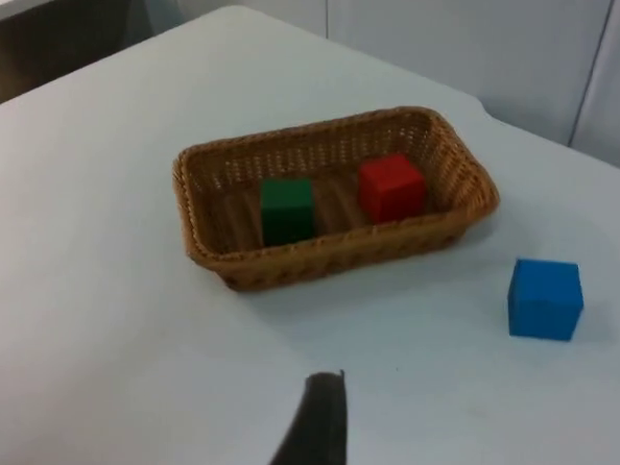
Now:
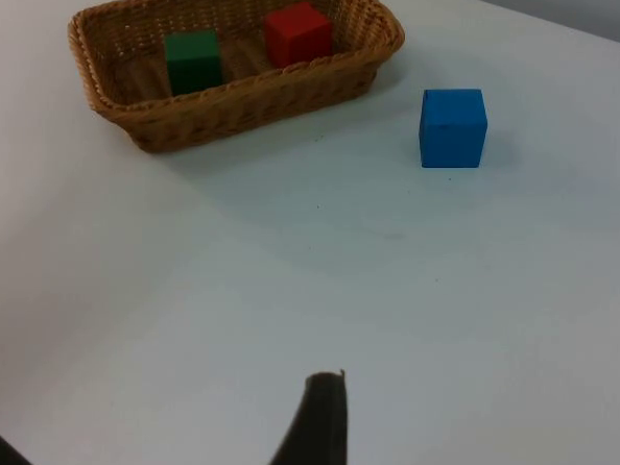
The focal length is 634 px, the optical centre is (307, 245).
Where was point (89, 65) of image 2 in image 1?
[188, 206]
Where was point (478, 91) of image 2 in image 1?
[575, 265]
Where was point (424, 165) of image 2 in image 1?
[512, 332]
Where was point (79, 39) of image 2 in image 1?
[182, 178]
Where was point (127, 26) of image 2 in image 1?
[228, 163]
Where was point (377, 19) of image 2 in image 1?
[471, 177]
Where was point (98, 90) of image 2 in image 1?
[194, 235]
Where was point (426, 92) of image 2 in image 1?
[518, 262]
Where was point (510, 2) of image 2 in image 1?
[610, 153]
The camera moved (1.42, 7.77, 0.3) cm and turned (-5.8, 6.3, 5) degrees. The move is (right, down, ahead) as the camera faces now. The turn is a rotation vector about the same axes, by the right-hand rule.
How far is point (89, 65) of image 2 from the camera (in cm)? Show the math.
Match in image 1: (188, 206)
Lens distortion: small
Corrected for the turn = (188, 206) rotated by (5.8, -6.3, -5) degrees = (106, 153)
Disparity in y = 153 - 65 = 88 px
Pixels from centre = 153 - 245 = -92 px
Depth = (focal length · move down - pixels from centre · move ahead) / disparity = (634 · 7.77 - (-92) · 0.3) / 88 = (4926.18 - (-27.6)) / 88 = 4953.78 / 88 = 56.3 cm
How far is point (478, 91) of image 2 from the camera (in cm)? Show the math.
Match in image 1: (575, 265)
Lens distortion: small
Corrected for the turn = (575, 265) rotated by (5.8, -6.3, -5) degrees = (495, 182)
Disparity in y = 182 - 91 = 91 px
Pixels from centre = 182 - 245 = -63 px
Depth = (focal length · move down - pixels from centre · move ahead) / disparity = (634 · 7.77 - (-63) · 0.3) / 91 = (4926.18 - (-18.9)) / 91 = 4945.08 / 91 = 54.3 cm
